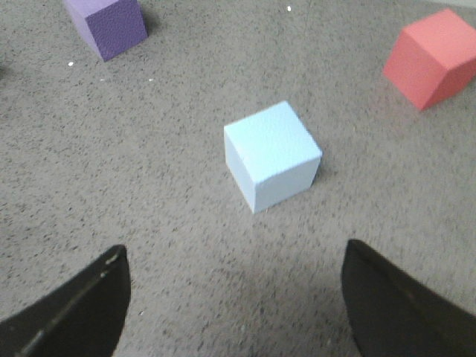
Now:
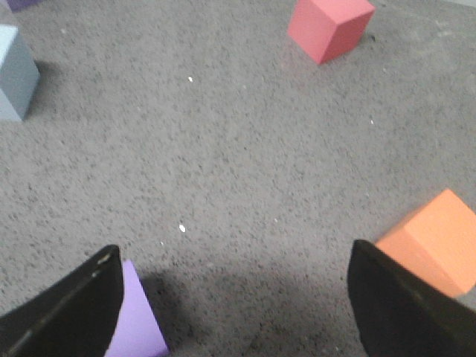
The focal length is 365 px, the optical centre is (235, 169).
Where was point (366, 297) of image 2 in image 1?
on the gripper
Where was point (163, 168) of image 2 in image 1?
[244, 235]
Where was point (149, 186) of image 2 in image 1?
[229, 255]
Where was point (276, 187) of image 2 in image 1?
hidden
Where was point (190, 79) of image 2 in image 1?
hidden
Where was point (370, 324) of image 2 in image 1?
on the gripper
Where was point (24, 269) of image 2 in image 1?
hidden
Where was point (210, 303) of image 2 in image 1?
out of view
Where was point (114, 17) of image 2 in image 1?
[197, 62]
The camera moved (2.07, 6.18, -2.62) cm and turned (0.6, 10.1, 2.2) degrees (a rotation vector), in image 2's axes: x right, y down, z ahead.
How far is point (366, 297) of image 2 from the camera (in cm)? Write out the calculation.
Same point in image 1: it moves with the camera, so can't triangulate
Estimated depth ≈ 9.7 cm
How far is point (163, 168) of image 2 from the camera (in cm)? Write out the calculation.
Same point in image 1: (244, 235)
Lens distortion: small
Without the rotation = (244, 235) rotated by (-0.6, -10.1, -2.2) degrees = (182, 241)
Shift in y = 241 - 168 = 73 px
Pixels from centre = 241 - 169 = 72 px
Depth = (focal length · move down - pixels from centre · move ahead) / shift = (365 · 6.18 - 72 · (-2.62)) / 73 = (2255.7 - (-188.64)) / 73 = 2444.34 / 73 = 33.5 cm
